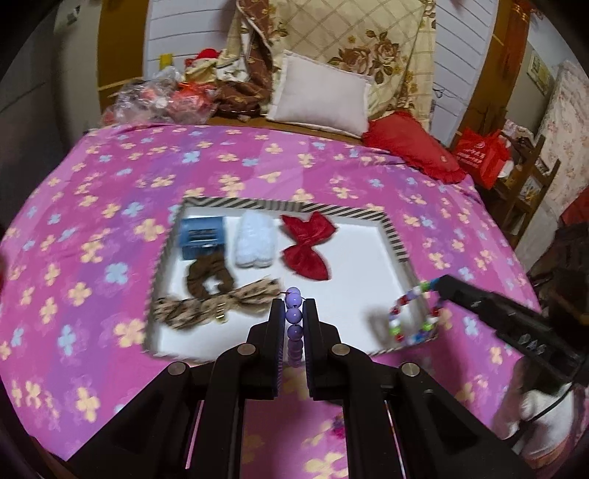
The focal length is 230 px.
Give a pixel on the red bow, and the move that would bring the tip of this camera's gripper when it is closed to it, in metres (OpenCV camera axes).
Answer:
[308,245], offset (0.019, -0.038, 0.176)

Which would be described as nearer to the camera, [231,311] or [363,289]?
[231,311]

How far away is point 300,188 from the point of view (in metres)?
0.416

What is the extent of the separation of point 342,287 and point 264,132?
507 mm

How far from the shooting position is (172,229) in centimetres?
26.0

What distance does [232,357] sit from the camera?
75 millimetres

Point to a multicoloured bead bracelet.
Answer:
(412, 317)

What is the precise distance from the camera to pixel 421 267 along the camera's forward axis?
0.348 meters

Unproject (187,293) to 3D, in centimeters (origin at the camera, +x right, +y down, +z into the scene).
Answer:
(-12.9, 5.5, 24.5)

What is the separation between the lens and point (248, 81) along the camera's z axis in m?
0.684

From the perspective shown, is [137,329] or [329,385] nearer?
[329,385]

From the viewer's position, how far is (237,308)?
9.49 inches

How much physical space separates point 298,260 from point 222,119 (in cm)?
70.6

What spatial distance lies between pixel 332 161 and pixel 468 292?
43.2cm

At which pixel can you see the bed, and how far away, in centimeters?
(110, 177), 35.8 centimeters

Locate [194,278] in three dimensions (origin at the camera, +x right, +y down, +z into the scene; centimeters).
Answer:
(-11.0, 3.4, 23.0)

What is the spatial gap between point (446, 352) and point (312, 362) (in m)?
0.296

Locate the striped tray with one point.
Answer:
(396, 230)

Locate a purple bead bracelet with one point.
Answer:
(293,315)

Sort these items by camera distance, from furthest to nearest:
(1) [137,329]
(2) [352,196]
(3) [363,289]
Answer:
(2) [352,196]
(3) [363,289]
(1) [137,329]

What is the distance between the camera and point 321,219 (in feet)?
1.083

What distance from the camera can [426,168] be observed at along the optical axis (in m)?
0.636
